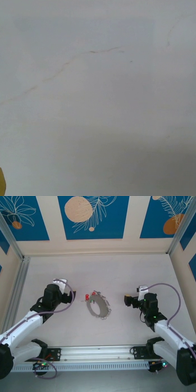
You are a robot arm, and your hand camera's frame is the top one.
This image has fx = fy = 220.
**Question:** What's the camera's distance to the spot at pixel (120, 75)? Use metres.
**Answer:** 0.281

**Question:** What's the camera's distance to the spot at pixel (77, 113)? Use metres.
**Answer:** 0.257

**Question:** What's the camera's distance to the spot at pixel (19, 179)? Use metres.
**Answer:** 0.221

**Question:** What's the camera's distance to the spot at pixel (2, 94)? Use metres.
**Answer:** 0.295

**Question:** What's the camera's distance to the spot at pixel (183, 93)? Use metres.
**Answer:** 0.250

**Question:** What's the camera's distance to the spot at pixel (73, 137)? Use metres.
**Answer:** 0.239

